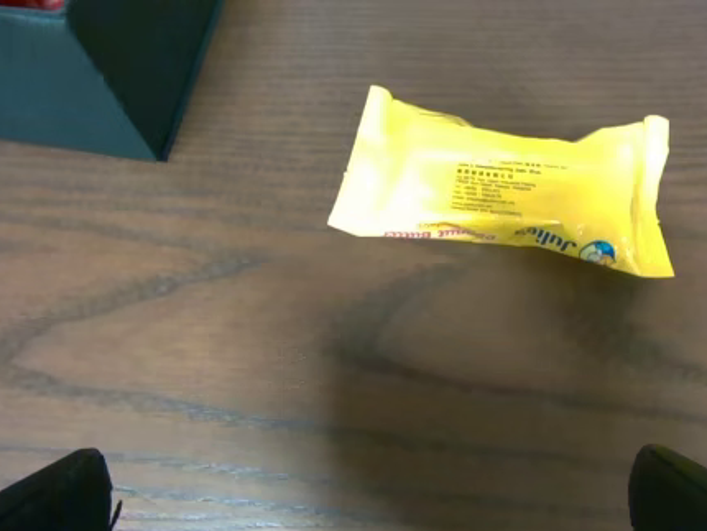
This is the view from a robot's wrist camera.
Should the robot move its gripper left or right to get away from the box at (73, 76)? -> right
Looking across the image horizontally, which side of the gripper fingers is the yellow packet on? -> right
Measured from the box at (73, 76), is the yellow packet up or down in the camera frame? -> down
